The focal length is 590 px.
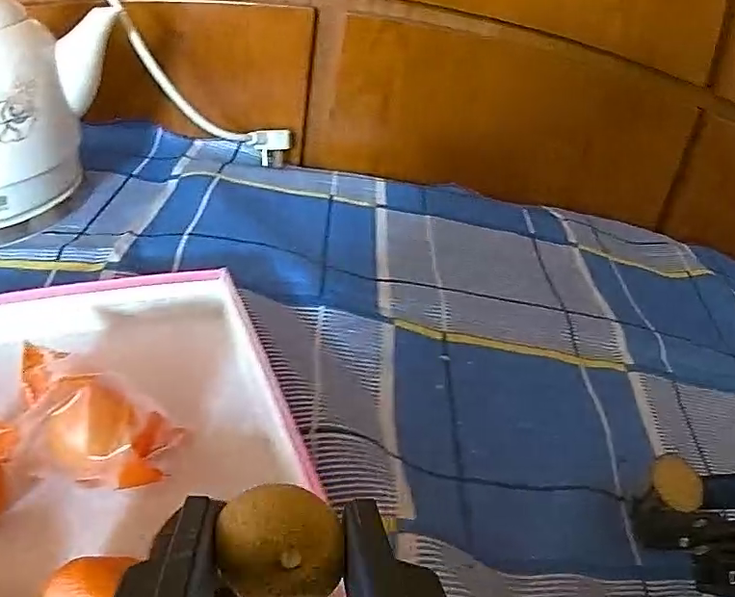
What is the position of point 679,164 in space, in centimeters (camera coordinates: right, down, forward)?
(33.2, -14.6, 55.3)

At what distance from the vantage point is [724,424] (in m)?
0.35

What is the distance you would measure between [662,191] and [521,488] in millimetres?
435

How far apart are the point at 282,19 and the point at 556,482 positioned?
41.8 cm

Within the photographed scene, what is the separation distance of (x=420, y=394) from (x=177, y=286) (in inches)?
5.58

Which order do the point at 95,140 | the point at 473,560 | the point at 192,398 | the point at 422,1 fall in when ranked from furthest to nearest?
the point at 95,140, the point at 422,1, the point at 192,398, the point at 473,560

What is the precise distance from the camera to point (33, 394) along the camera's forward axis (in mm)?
202

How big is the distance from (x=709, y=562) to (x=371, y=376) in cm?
19.5

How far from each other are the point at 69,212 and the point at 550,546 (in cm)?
38.2

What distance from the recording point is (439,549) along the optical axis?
216mm

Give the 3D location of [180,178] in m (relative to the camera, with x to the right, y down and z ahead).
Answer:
(-0.150, -0.101, 0.462)

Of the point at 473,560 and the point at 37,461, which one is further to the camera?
the point at 473,560

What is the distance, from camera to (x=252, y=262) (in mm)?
367

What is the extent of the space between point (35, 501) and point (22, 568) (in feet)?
0.11

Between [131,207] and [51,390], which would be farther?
[131,207]

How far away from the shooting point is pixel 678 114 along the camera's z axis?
0.52 meters

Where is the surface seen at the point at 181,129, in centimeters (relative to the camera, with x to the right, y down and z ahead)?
(-17.0, -16.3, 52.5)

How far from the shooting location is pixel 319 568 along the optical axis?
0.10 metres

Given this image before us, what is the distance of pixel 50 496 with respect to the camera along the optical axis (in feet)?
0.68

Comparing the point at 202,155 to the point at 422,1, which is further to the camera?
the point at 202,155

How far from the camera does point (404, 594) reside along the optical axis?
0.09 meters

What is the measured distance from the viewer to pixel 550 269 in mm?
457

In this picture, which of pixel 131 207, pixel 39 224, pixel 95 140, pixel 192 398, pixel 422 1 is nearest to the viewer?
pixel 192 398
